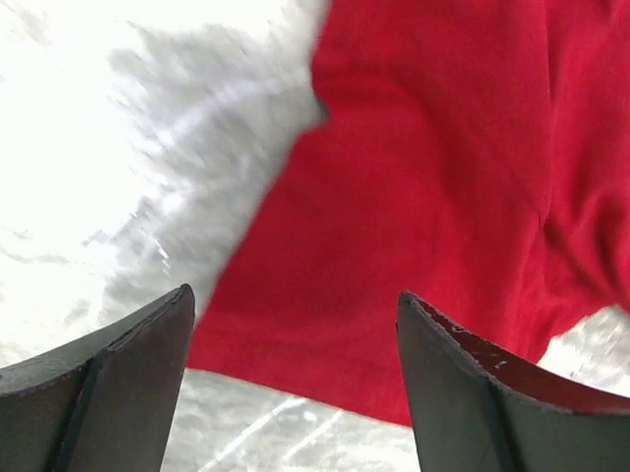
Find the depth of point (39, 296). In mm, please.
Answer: It's about 186 millimetres away.
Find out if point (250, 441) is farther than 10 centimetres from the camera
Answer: Yes.
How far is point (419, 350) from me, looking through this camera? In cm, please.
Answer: About 11.9 centimetres.
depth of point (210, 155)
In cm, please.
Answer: Somewhere near 18.3 centimetres.
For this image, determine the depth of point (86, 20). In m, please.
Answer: That's 0.157 metres.
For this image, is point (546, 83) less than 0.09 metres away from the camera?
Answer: No.
